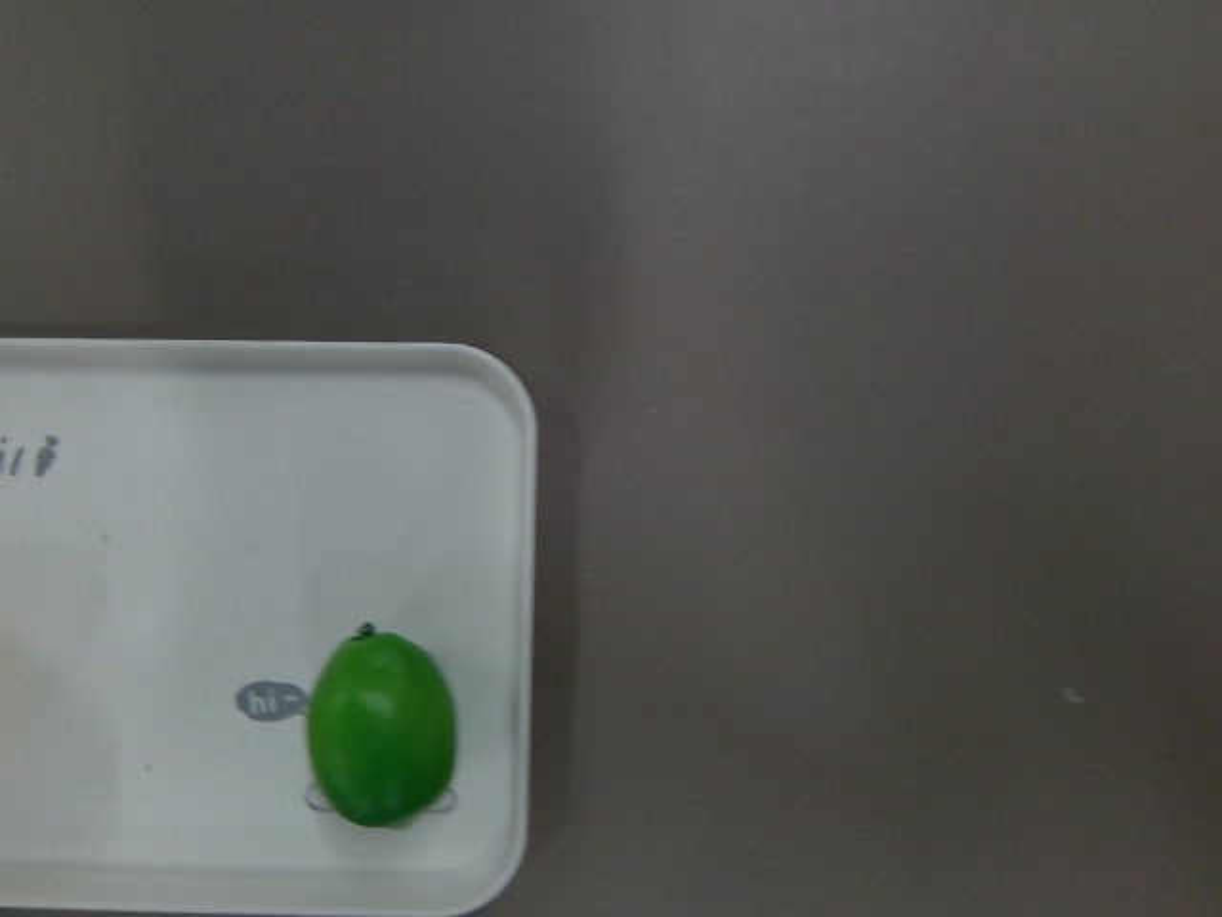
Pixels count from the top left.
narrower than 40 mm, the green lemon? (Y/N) N
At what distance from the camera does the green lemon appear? 303 mm
